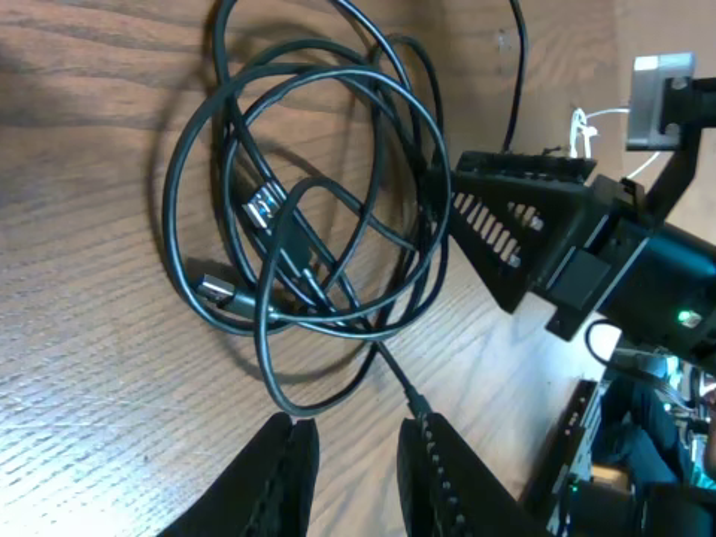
Question: Depth of the spot at pixel (209, 372) from the viewer? Give it in centimeters. Answer in JSON.
Answer: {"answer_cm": 18.6}

Question: i need the depth for the spot at pixel (158, 273)
Give it in centimeters. Answer in JSON.
Answer: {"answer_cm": 16.9}

Question: Distance of the spot at pixel (552, 70) from the lens? Give it in centimeters. Answer in JSON.
Answer: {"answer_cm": 52.7}

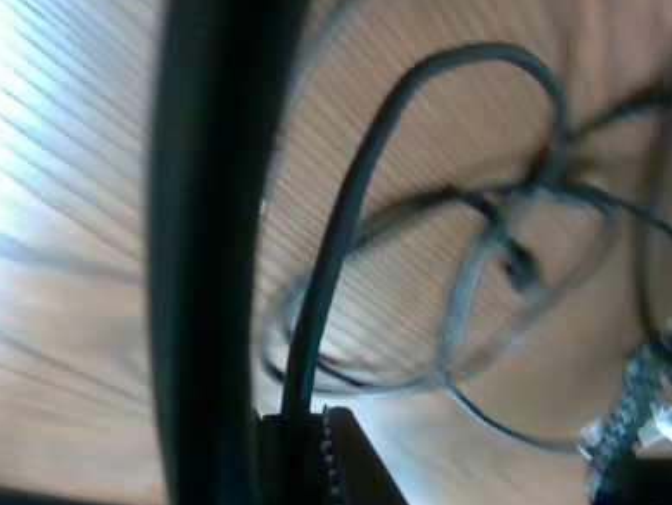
Question: Depth of the spot at pixel (553, 445) from the viewer? Give it in centimeters. Answer in JSON.
Answer: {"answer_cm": 55.2}

Question: i need the depth for the spot at pixel (164, 120)
Give it in centimeters. Answer in JSON.
Answer: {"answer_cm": 17.8}

Question: Distance of the spot at pixel (28, 47) from the lens? Give it in centimeters. Answer in JSON.
Answer: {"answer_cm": 15.0}

